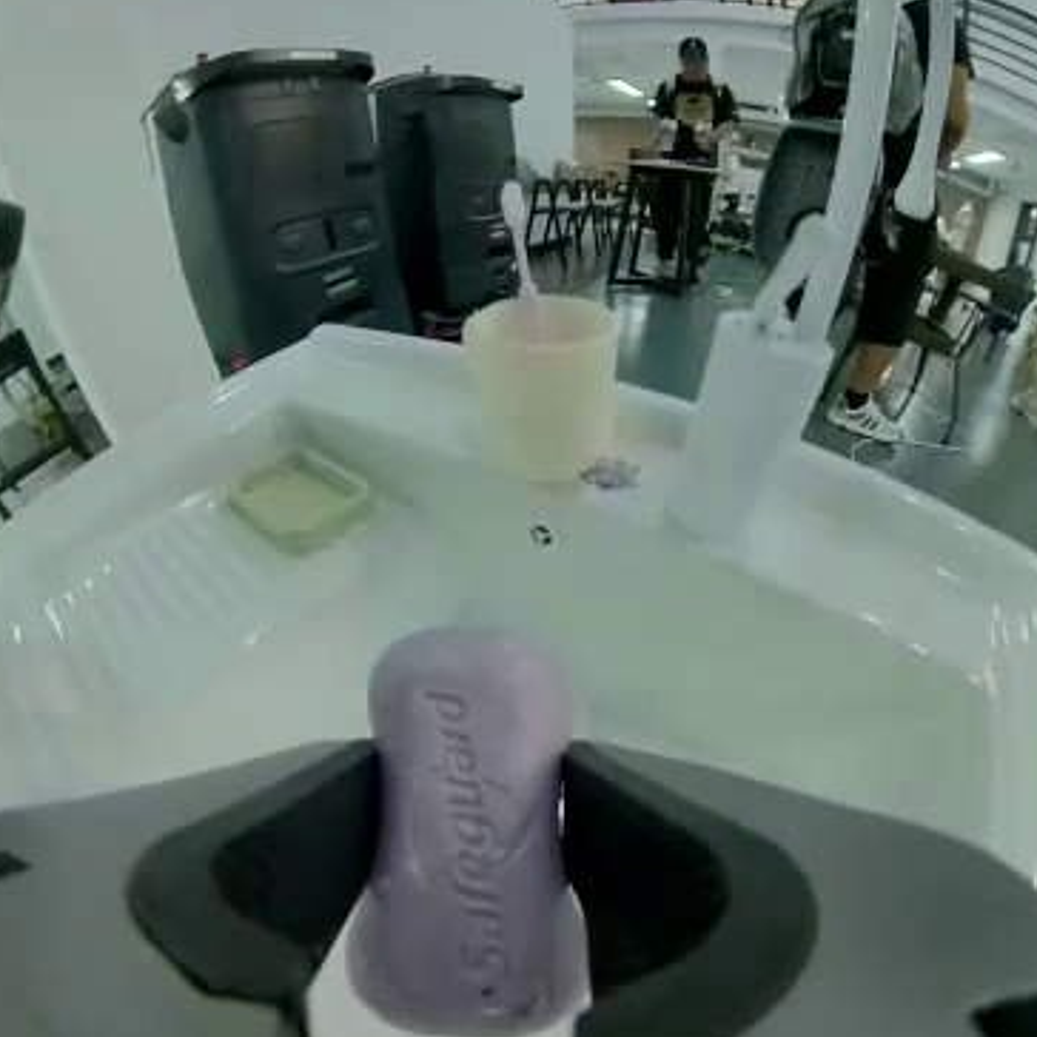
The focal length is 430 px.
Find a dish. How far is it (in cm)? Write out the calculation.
Location: (300, 497)
Opposite edges: (257, 529), (345, 470)
Apparent span = sqrt((345 - 257)**2 + (529 - 470)**2) = 106 px
True span ~ 8.7 cm
Depth = focal length * true span / apparent span = 430 * 8.7 / 106 = 35.3 cm
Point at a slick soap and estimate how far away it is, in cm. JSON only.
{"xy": [465, 790], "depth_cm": 8.1}
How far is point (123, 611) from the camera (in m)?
0.27
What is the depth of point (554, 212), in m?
2.80
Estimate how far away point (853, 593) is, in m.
0.20
